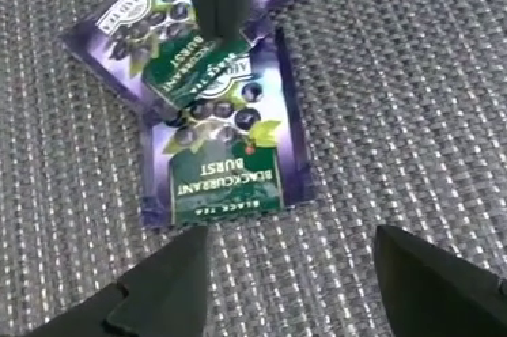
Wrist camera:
**Question:** Does the blackcurrant sachet at pixel (x=212, y=146) appear on the left or right relative to the tool tip?
**Answer:** left

**Question:** Work out how far the blackcurrant sachet at pixel (x=212, y=146) is from the camera's viewpoint. Roughly is fine.
**Answer:** 7 inches

